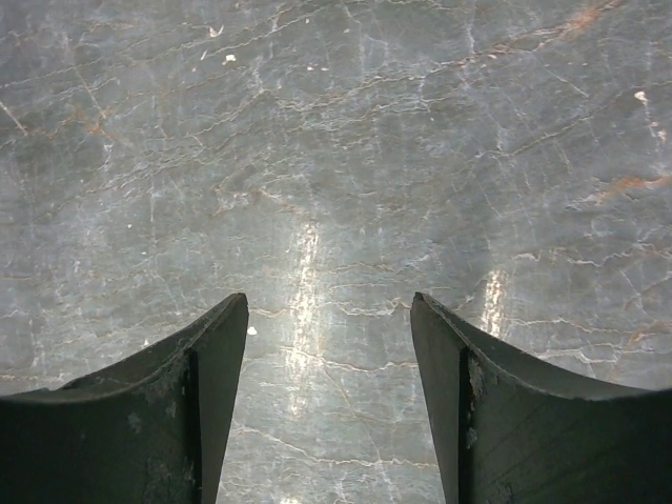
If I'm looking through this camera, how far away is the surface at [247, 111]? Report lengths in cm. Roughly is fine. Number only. 30
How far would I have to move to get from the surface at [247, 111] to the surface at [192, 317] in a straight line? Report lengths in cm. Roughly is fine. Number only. 16
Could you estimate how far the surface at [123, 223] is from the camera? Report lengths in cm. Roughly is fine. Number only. 34
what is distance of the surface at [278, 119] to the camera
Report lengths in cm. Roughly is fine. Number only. 29
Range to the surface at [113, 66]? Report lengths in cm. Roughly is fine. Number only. 33
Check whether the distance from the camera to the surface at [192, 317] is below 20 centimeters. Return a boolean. False
